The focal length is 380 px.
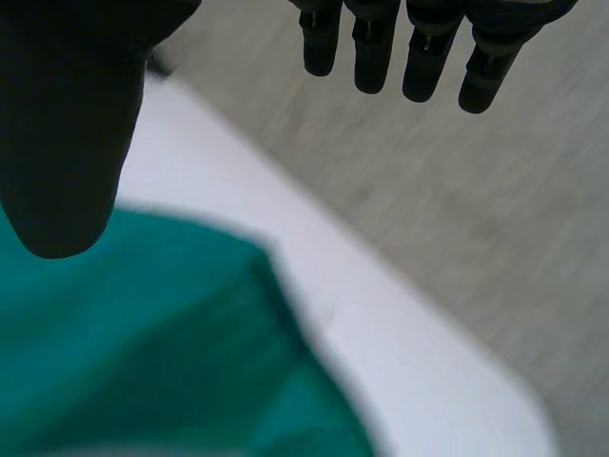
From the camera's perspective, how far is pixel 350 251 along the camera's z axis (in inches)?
23.98

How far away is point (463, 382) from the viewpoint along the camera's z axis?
1.639 feet

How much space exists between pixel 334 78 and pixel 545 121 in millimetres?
321

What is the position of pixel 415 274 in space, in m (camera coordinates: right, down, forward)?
(0.195, 0.084, 0.640)

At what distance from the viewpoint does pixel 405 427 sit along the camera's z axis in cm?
35.8

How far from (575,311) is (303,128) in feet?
1.698

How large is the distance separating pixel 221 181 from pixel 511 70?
43.5cm

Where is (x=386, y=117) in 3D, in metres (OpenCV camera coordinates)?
(0.138, -0.174, 0.603)

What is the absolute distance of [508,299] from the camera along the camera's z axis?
23.18 inches

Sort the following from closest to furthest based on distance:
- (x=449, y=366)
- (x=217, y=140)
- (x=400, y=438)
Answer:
(x=400, y=438), (x=449, y=366), (x=217, y=140)

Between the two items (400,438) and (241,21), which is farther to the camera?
(241,21)

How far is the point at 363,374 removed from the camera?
0.382 m

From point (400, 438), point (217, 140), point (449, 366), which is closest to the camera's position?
point (400, 438)

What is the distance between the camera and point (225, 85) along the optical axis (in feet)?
2.315

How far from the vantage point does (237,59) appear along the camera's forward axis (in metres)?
0.684

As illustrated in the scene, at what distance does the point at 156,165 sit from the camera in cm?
44.8

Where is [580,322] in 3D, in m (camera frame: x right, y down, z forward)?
(0.419, 0.145, 0.556)

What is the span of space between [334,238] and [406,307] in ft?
0.506

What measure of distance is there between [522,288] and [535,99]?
0.923ft

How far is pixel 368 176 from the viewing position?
0.636m

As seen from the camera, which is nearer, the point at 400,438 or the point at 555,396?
the point at 400,438

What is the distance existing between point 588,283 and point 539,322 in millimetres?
90

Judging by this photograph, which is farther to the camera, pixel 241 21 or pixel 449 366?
pixel 241 21
